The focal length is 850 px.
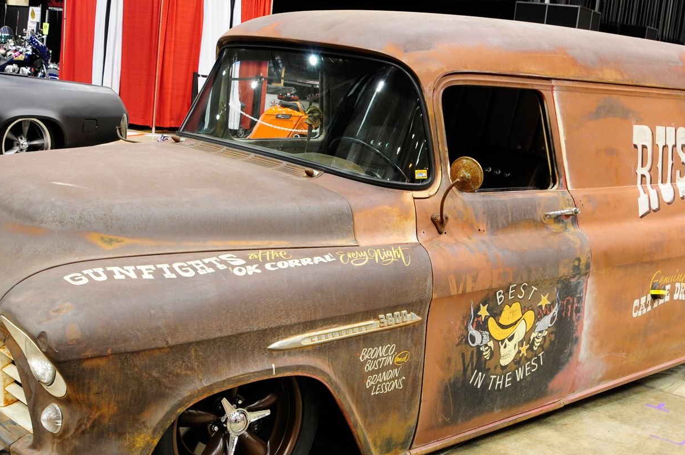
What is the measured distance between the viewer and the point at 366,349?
3.20 meters

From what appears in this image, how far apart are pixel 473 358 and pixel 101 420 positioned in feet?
5.39

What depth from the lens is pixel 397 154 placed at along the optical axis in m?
3.51

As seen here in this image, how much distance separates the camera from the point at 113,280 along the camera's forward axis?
2.66m

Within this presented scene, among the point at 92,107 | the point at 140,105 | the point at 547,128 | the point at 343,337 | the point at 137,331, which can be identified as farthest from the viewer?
the point at 140,105

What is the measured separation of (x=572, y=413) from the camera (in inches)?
178

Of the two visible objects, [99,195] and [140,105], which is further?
[140,105]

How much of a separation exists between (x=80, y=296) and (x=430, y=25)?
1.99 meters

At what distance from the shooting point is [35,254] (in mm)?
2784

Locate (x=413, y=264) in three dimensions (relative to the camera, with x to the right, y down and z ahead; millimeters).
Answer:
(281, 148, 3338)

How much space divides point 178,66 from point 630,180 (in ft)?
36.1

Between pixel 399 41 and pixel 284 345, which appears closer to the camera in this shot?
pixel 284 345

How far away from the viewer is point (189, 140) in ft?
13.6

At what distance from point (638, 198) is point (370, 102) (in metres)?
1.72

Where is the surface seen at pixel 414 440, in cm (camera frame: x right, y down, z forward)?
(30, 89, 351)

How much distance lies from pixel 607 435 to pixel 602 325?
57 cm

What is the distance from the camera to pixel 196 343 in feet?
8.91

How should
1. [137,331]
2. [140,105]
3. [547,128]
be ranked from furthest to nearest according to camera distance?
1. [140,105]
2. [547,128]
3. [137,331]

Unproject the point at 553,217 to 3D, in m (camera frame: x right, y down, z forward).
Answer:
(0.99, -0.05, 3.94)

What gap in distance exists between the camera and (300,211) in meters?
3.21

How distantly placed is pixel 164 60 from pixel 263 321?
12.0m

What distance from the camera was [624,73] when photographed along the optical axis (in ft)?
14.4

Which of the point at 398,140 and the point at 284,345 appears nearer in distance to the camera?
the point at 284,345
